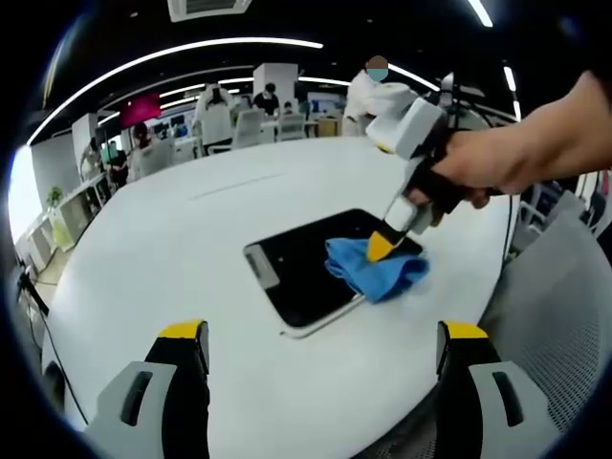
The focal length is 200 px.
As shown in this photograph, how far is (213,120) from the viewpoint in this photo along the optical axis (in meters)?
1.545

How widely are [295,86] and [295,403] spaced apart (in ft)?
16.504

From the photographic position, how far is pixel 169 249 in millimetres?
291

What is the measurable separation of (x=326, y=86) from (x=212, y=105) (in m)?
4.386

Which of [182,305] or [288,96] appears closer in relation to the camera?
[182,305]

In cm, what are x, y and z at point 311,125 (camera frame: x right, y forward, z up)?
(-10.5, 385.0, 227.0)

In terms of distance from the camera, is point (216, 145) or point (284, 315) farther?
point (216, 145)

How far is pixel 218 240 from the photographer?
31.4 cm

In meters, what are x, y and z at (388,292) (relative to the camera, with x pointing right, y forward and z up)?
(0.087, 0.226, -0.070)

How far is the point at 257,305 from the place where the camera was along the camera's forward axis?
0.697 ft

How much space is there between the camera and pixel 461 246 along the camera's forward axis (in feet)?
0.964

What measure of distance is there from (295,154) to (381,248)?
72.1 centimetres

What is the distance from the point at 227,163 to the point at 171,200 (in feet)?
1.185

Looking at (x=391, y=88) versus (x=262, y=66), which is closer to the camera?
(x=391, y=88)

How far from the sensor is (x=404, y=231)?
0.184m

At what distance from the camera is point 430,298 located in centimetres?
21.2

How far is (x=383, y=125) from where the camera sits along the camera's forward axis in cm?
16.7

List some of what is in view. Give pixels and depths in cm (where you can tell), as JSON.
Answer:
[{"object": "cloth", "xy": [373, 269], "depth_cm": 22.4}, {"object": "mirror", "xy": [320, 264]}, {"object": "round white table", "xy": [191, 258], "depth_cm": 27.4}]
